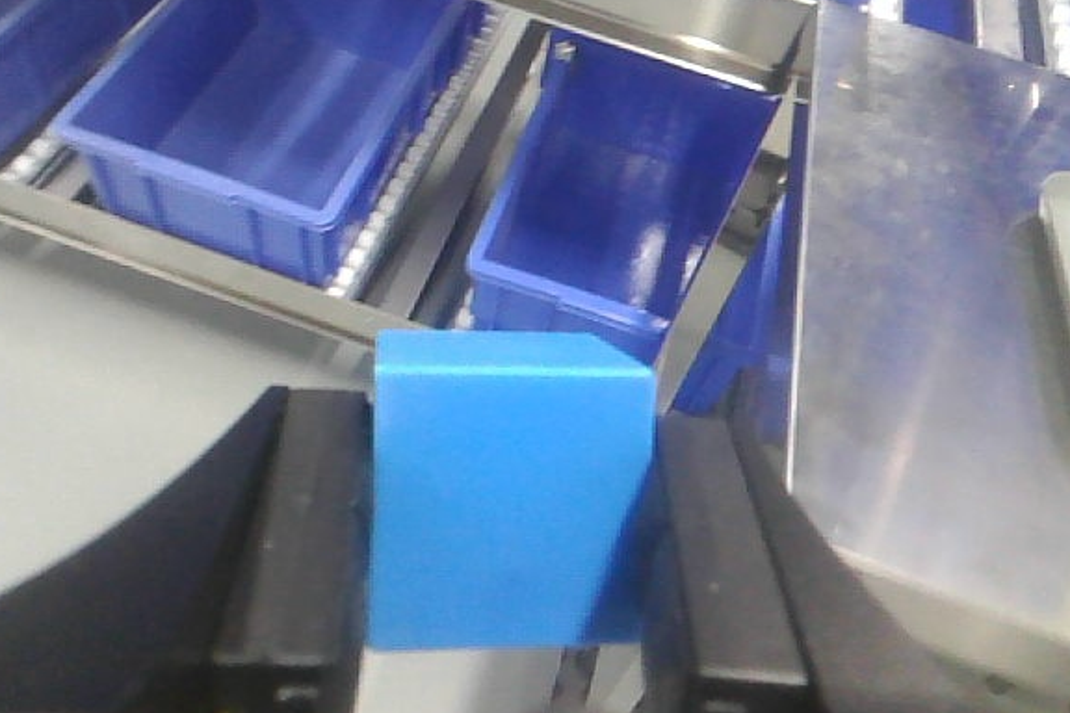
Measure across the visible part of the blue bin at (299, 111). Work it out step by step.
True size ≈ 34.5 cm
Edges: (151, 24), (391, 166)
Size in the image = √((391 − 151)² + (166 − 24)²) = 279 px
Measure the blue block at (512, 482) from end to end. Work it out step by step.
True size ≈ 4.2 cm
Edges: (508, 646), (516, 332)
Size in the image = √((516 − 508)² + (646 − 332)²) = 314 px
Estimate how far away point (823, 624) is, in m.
0.080
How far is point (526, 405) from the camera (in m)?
0.105
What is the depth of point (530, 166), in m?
1.217
